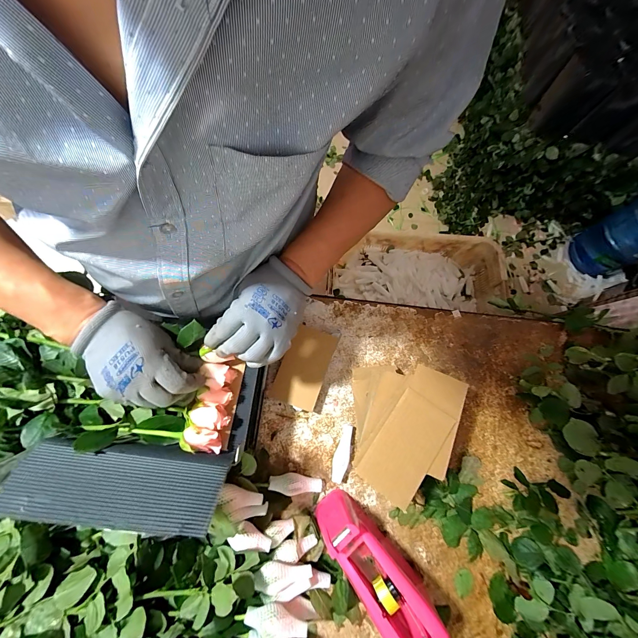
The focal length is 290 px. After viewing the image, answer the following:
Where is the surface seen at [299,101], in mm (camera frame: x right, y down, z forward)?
(-12, -130, 173)

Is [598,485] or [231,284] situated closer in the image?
[231,284]

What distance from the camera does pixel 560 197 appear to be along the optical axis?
123.0 cm

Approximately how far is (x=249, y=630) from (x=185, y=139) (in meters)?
0.557

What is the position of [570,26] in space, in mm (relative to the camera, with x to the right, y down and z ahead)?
(916, -1066, 1056)

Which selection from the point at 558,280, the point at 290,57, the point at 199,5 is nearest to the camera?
the point at 199,5

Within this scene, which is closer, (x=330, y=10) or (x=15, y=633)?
(x=330, y=10)

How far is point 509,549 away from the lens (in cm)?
47.1

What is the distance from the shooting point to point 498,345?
1.821 ft

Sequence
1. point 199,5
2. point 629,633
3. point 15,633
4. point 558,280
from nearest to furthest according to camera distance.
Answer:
point 199,5 < point 15,633 < point 629,633 < point 558,280

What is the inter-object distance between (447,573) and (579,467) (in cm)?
26.8

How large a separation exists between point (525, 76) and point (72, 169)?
162.8 centimetres

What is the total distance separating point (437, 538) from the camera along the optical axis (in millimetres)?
470

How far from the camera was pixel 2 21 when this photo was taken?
0.113 m

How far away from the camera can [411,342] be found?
552 millimetres

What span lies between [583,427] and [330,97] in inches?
23.77

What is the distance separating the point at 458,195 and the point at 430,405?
54.67 inches

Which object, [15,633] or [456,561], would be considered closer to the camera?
[15,633]

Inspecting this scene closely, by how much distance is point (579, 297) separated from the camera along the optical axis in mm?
1335

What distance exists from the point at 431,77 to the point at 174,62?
8.60 inches

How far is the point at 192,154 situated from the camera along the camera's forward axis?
19.0 centimetres

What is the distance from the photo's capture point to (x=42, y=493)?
0.286 m

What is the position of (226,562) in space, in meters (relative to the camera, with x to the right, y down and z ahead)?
(-0.130, 0.340, 0.405)
